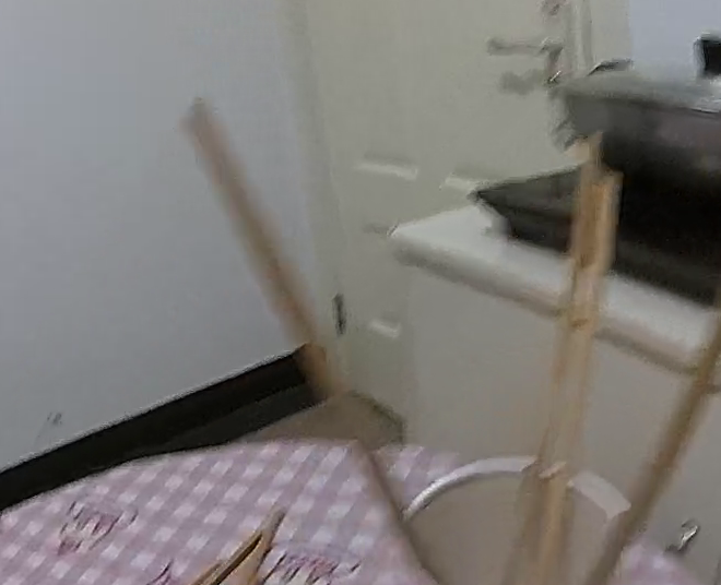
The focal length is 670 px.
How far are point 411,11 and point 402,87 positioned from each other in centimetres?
16.8

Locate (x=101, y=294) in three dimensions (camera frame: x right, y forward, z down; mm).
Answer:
(-627, 1570, -13)

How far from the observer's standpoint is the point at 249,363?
1842mm

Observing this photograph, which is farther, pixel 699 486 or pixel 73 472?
pixel 73 472

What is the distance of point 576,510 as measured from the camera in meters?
0.228

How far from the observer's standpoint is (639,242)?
484 mm

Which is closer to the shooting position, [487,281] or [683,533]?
[683,533]

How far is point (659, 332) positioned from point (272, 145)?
140.4cm

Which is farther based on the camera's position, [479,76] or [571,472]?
[479,76]

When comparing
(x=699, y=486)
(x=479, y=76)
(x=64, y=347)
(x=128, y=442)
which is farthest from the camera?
(x=128, y=442)

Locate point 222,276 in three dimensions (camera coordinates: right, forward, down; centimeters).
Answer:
(-35.5, 173.4, -4.6)

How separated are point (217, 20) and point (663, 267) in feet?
4.518

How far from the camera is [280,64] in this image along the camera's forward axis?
165.5 cm

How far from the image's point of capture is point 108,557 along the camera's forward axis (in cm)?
36.0

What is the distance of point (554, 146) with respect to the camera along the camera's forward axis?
1.072 metres

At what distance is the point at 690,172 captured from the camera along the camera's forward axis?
50.9 centimetres

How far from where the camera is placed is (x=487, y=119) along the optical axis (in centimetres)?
118.5

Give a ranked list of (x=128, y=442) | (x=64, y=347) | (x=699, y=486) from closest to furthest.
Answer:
(x=699, y=486), (x=64, y=347), (x=128, y=442)

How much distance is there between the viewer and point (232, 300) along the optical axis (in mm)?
1769

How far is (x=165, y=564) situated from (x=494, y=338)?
13.37 inches

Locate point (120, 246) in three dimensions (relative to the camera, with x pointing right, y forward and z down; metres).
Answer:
(-0.571, 1.564, -0.128)

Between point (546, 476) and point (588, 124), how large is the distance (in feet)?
1.428

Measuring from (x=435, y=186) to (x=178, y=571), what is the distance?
3.683 ft
